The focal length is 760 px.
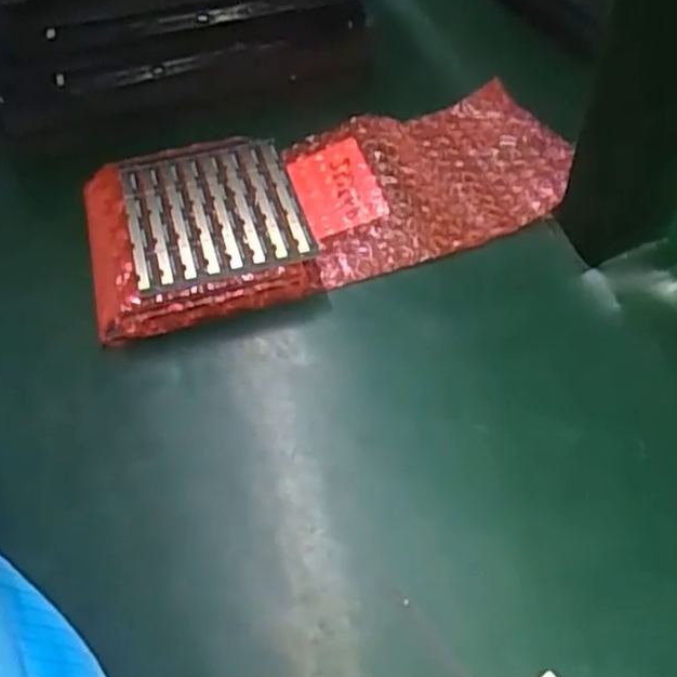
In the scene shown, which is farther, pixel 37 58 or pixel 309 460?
pixel 37 58

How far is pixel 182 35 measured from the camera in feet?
1.449

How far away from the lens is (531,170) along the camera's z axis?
1.434 feet

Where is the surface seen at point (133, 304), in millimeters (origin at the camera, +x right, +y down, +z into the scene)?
(-102, -17, 373)

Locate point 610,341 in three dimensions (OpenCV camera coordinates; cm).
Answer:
(13.2, 0.1, 37.5)

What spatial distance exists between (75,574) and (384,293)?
0.649ft

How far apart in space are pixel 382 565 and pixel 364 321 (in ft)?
0.406

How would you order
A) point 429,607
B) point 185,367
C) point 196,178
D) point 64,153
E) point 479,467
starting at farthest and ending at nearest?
point 64,153 → point 196,178 → point 185,367 → point 479,467 → point 429,607

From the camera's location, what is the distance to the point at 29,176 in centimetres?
49.0

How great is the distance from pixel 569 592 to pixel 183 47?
0.360m

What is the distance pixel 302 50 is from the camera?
1.533 feet

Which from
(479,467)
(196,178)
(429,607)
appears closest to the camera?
(429,607)

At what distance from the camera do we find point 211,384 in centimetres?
36.9

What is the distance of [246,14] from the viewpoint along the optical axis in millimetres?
437

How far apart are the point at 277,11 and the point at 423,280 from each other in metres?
0.189

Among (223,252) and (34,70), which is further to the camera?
(34,70)

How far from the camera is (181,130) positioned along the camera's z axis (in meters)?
0.481

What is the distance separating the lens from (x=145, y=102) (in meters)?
0.469

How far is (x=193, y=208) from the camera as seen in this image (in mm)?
415

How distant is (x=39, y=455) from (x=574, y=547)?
0.781ft

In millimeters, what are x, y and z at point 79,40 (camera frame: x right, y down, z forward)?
(-154, -177, 438)

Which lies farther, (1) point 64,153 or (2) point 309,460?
(1) point 64,153

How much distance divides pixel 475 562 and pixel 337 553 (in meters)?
0.056
